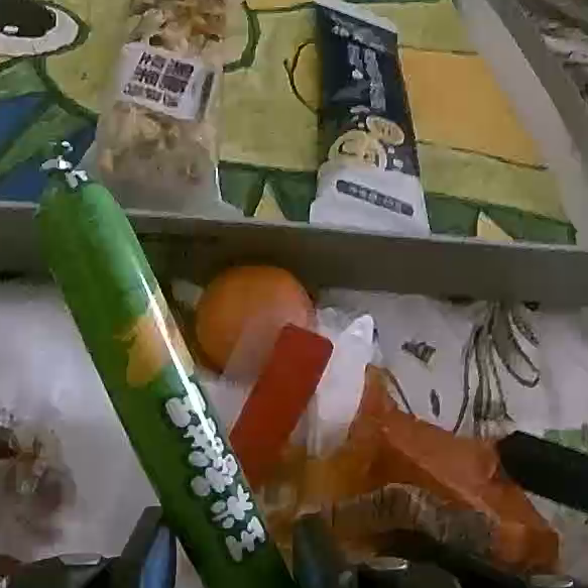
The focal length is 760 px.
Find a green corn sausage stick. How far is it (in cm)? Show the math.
Position in the image: (171, 433)
Opposite edges: (138, 459), (216, 423)
Size in the image = √((216 − 138)² + (459 − 423)²) = 86 px
True size ≈ 1.4 cm
Distance = focal length × true size / size in the image = 760 × 1.4 / 86 = 12.4 cm
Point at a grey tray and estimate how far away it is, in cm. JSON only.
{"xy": [227, 251], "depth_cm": 21.2}
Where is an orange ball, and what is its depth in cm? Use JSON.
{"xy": [252, 312], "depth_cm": 20.9}
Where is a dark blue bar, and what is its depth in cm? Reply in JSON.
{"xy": [368, 120], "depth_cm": 27.2}
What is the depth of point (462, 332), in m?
0.245
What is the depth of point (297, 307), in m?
0.213
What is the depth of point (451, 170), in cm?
29.3
